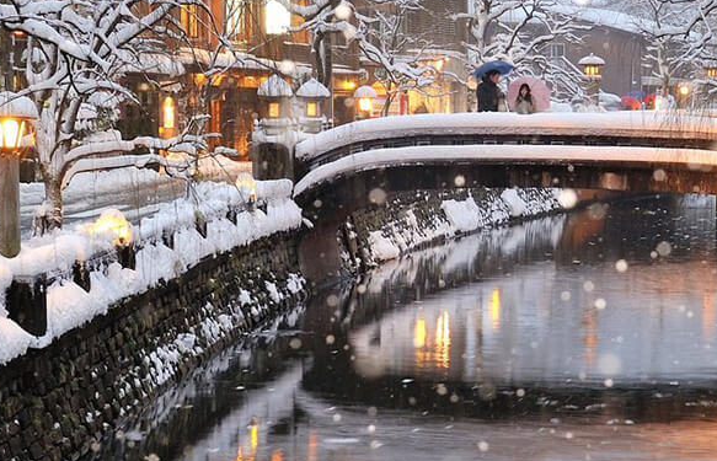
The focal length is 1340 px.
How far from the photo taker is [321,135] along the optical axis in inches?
1259

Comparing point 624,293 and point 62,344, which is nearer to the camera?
point 62,344

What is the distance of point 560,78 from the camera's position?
2700 inches

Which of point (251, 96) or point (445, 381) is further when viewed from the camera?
point (251, 96)

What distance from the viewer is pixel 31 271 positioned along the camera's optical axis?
1663cm

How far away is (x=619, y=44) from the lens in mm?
78131

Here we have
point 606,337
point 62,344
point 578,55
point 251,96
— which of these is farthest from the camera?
point 578,55

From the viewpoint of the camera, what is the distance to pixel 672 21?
163 ft

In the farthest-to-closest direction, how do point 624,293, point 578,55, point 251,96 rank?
point 578,55
point 251,96
point 624,293

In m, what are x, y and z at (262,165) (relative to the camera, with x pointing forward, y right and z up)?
(31.49, -2.24, 1.54)

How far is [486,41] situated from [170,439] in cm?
4020

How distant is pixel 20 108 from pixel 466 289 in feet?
54.5

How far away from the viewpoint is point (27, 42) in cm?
2369

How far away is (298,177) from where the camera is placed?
31.4 metres

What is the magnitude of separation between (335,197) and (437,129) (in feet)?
9.65

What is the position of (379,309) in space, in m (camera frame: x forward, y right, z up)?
(30.29, 0.48, -1.75)

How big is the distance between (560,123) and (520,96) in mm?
6764

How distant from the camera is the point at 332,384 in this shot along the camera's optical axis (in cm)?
2303

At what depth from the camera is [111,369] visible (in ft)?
64.5

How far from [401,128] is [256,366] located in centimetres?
987

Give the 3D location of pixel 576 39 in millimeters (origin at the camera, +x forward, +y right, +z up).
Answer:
(70251, 11561, 10109)

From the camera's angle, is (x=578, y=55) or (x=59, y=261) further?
(x=578, y=55)

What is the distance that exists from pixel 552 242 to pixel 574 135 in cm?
1213
